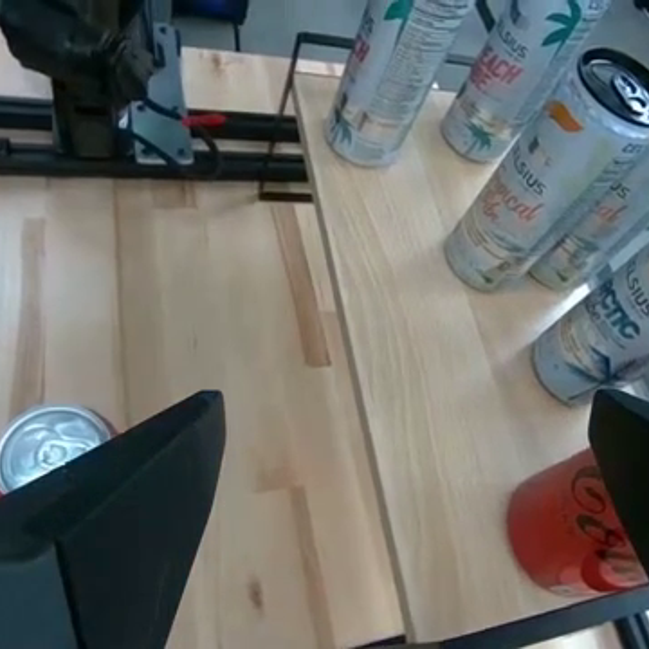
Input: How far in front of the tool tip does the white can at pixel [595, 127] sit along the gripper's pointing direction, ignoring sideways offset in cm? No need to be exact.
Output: About 20 cm.
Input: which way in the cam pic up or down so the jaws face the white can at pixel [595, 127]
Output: Up.
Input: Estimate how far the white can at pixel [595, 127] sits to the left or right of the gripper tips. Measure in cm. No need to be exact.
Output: Right by 10 cm.
